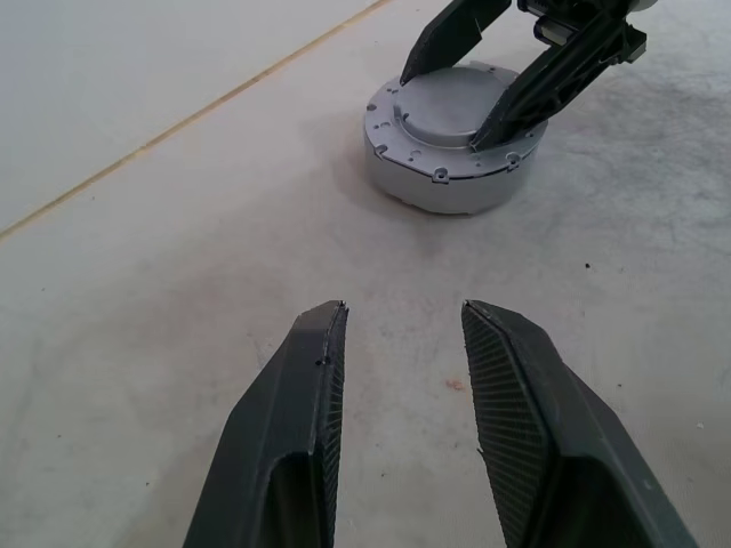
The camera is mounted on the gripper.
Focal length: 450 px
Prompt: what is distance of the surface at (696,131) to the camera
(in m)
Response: roughly 0.241 metres

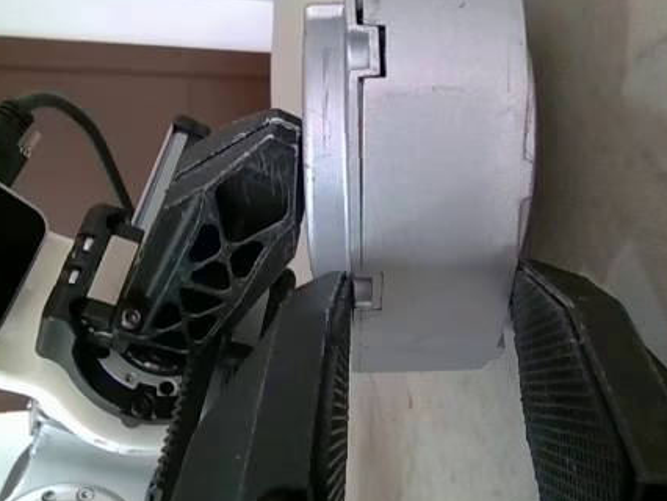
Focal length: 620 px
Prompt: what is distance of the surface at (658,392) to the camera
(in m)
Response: roughly 0.062 metres

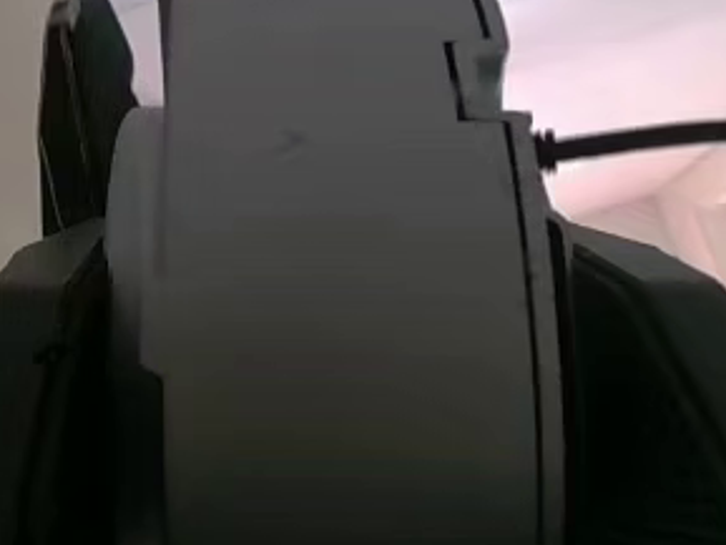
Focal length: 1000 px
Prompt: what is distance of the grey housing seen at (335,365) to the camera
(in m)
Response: roughly 0.076 metres

